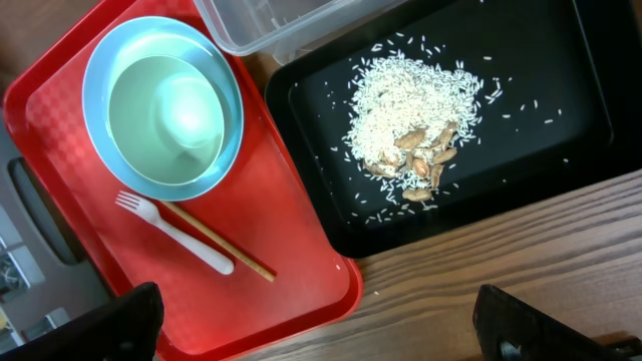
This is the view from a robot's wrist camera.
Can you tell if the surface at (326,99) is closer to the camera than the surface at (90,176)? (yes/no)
Yes
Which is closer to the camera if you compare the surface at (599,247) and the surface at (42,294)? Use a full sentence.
Of the surface at (599,247) and the surface at (42,294), the lower depth value goes to the surface at (599,247).
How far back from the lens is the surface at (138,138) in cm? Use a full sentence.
Relative to the camera, the surface at (138,138) sits at a depth of 33.2 centimeters.
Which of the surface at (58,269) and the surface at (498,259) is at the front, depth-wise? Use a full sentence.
The nearer to the camera, of the surface at (58,269) and the surface at (498,259), is the surface at (498,259).
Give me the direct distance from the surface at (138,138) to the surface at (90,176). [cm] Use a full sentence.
Taking depth into account, the surface at (138,138) and the surface at (90,176) are 11.7 centimeters apart.
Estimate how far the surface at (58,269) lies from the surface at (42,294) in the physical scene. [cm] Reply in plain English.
Straight-line distance, the surface at (42,294) to the surface at (58,269): 3.1 centimeters.
